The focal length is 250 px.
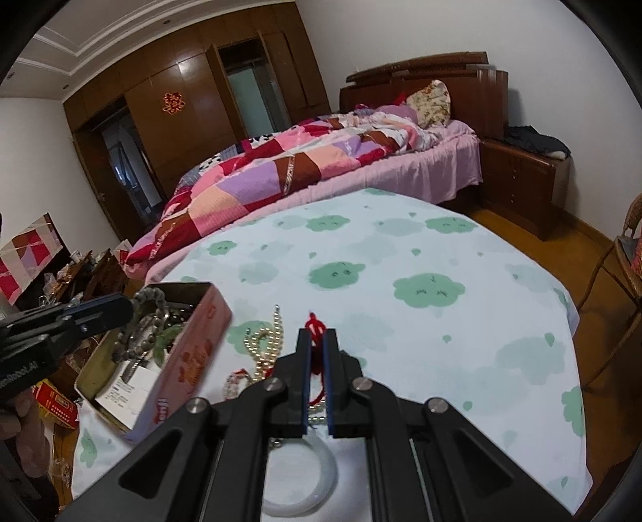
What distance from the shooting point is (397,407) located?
0.066 m

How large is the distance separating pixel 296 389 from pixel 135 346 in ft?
1.027

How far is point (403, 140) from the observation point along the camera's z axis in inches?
41.81

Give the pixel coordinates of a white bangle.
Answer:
[304, 485]

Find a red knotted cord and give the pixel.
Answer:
(315, 323)

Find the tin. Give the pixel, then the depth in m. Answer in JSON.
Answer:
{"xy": [192, 353], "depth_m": 0.217}

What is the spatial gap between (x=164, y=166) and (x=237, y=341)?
3.356 metres

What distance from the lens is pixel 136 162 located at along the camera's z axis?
347.5cm

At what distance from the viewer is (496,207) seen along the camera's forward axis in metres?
1.168

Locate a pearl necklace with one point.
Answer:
(267, 341)

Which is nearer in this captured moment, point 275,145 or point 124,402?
point 124,402

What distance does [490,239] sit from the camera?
239 millimetres

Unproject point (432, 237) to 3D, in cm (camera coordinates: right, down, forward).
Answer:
(14.7, -4.4, 27.6)

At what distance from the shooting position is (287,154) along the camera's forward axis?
1.059 m

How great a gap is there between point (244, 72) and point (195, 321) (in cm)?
431.1

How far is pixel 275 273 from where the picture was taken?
322mm

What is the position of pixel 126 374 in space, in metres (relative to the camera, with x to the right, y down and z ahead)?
(-0.239, 0.128, 0.227)

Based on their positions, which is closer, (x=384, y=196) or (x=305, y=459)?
(x=305, y=459)

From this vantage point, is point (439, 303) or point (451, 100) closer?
point (439, 303)

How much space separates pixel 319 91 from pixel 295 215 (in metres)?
3.490

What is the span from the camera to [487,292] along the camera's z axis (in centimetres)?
19.0
